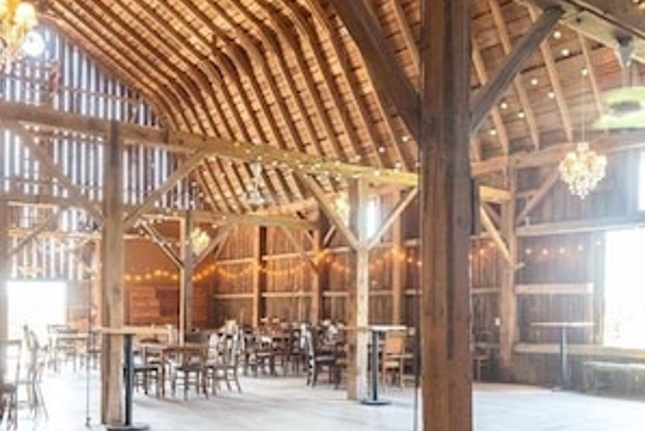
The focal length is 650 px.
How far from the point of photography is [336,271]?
51.1 feet

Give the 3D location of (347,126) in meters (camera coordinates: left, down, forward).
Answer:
(-0.48, -1.68, 13.25)

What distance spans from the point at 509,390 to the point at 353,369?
9.65 ft

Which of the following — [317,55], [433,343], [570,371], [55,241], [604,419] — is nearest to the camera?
[433,343]

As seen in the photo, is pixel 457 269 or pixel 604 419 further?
pixel 604 419

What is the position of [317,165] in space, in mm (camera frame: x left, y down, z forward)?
(82, -624, 8943)

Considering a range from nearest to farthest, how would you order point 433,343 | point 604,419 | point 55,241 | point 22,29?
1. point 433,343
2. point 22,29
3. point 604,419
4. point 55,241

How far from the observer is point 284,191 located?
16383mm

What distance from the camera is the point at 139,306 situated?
722 inches

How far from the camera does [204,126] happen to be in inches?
647

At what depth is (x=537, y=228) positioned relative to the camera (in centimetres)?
1149

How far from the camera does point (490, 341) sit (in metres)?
12.0

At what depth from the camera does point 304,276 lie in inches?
642

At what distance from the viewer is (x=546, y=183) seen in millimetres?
11327

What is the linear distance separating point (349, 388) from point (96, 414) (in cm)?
336

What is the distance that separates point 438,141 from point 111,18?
1410 centimetres

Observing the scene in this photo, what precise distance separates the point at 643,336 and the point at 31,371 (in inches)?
350

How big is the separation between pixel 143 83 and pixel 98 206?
11409mm

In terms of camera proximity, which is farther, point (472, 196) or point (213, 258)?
point (213, 258)

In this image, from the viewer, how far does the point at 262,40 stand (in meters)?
13.5

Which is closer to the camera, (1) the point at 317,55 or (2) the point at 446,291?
(2) the point at 446,291

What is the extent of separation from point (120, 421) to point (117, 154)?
273cm

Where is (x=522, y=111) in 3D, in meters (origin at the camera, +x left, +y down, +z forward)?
(-3.34, -1.66, 11.26)
